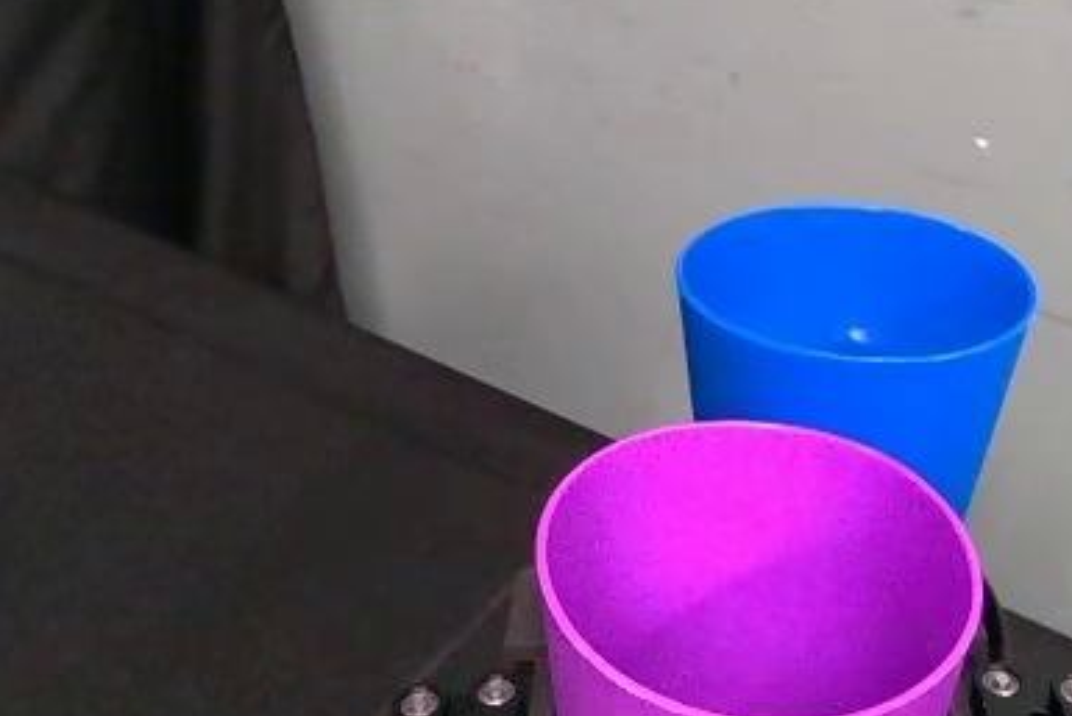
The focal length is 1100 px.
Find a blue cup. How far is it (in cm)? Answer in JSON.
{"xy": [872, 327], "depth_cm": 22.6}
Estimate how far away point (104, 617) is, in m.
0.356
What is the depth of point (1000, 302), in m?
0.204
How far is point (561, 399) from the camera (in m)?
0.907
